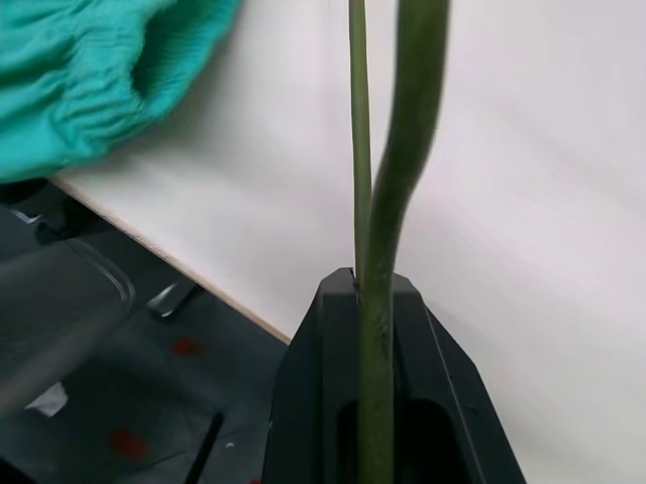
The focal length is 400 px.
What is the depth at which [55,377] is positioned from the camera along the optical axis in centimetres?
27.2

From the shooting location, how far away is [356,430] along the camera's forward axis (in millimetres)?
59

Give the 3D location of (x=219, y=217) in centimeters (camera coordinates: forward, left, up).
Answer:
(13.9, 3.5, 0.9)

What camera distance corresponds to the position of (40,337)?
25.8 centimetres

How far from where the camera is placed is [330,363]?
0.207 feet

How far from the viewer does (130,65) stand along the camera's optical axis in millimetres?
104

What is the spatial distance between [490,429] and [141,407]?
3.030 feet

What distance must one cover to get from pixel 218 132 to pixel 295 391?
0.103 metres

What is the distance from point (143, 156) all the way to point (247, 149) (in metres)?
0.035

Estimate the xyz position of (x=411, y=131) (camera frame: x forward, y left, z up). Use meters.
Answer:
(0.062, -0.015, 0.017)

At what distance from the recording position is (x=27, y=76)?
10.6cm

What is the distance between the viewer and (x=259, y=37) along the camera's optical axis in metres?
0.138

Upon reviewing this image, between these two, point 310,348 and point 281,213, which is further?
point 281,213

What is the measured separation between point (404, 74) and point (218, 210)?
94 millimetres

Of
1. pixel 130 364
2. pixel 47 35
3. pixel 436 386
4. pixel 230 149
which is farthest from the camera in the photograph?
pixel 130 364

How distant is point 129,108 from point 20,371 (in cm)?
22.3

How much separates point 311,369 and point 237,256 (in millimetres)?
83

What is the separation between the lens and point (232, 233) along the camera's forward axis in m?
0.140

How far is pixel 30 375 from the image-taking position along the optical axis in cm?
25.1

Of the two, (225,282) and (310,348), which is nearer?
(310,348)

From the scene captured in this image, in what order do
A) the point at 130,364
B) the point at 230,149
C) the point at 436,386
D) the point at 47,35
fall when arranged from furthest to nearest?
the point at 130,364 → the point at 230,149 → the point at 47,35 → the point at 436,386

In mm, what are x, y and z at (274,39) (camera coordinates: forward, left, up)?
(139, 16, 72)
